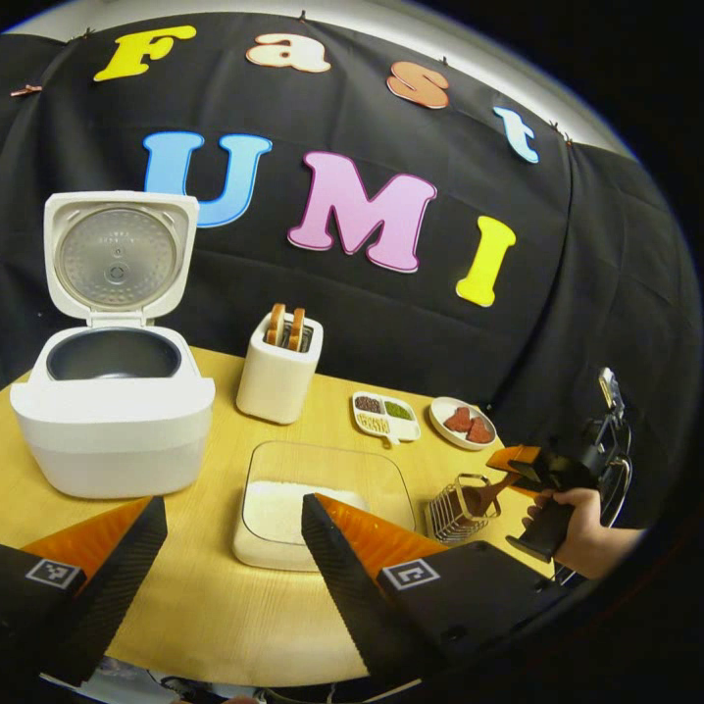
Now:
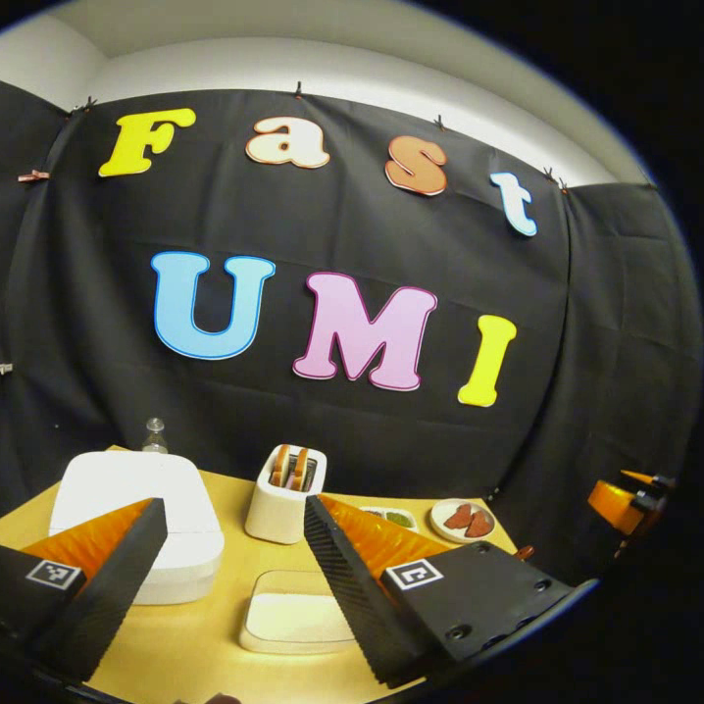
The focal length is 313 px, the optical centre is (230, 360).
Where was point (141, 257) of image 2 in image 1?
[133, 139]
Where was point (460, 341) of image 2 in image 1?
[459, 235]
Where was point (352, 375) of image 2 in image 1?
[349, 248]
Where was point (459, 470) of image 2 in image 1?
[457, 369]
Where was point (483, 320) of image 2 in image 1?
[483, 220]
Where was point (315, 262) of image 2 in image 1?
[313, 143]
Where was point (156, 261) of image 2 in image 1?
[148, 141]
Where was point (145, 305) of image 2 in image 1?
[135, 180]
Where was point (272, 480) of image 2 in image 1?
[266, 339]
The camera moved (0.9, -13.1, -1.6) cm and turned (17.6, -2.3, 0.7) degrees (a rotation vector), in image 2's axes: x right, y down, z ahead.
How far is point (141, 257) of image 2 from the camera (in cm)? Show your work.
In image 1: (133, 139)
Lens distortion: too large to triangulate
Estimated depth ≈ 80.2 cm
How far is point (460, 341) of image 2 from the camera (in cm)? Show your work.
In image 1: (459, 235)
Lens distortion: too large to triangulate
Estimated depth ≈ 67.9 cm
